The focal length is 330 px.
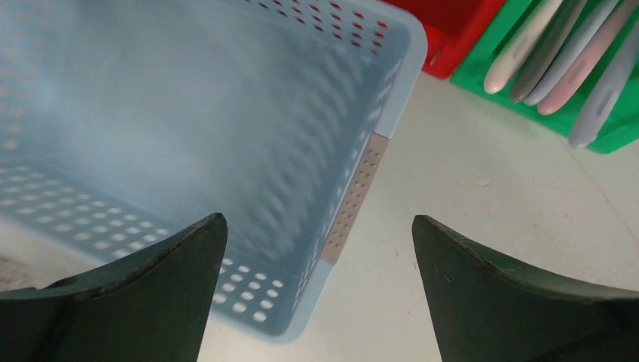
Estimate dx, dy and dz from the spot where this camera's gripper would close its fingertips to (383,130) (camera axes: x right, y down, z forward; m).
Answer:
(0.036, -0.048, 0.034)

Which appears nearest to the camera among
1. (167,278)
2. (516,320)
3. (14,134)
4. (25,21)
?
(516,320)

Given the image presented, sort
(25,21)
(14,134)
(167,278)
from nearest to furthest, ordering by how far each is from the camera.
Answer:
(167,278) < (25,21) < (14,134)

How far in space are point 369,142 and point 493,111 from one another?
0.436ft

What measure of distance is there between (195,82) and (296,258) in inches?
6.80

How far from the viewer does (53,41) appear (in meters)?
0.280

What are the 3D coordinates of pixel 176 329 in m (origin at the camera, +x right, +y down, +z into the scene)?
(-0.045, 0.046, 0.099)

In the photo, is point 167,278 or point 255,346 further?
point 255,346

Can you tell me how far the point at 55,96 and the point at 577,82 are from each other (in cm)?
40.6

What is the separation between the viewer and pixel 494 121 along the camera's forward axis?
0.255 meters

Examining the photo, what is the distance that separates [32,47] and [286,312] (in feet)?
0.985

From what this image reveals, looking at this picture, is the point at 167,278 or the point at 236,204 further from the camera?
the point at 236,204

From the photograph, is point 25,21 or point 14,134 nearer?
point 25,21

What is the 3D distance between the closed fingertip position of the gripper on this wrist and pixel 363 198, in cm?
4.8

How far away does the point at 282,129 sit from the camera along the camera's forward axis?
0.890ft

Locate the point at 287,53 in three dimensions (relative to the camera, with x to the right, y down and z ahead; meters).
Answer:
(-0.028, -0.104, 0.264)

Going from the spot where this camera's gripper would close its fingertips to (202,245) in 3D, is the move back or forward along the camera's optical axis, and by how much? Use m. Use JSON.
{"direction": "back", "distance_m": 0.029}

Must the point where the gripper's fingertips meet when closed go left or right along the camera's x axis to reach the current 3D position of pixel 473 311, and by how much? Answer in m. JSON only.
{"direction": "right", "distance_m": 0.044}

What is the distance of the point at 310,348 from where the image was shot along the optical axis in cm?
29.2

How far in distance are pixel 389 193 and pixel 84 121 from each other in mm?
275

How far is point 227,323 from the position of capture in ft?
0.668

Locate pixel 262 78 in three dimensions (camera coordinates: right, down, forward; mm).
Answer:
(-49, -85, 268)

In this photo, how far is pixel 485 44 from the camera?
0.196m

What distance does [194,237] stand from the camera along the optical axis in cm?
11.3

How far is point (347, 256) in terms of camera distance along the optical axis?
0.279 m

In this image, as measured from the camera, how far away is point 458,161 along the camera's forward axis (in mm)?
261

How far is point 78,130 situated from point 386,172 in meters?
0.275
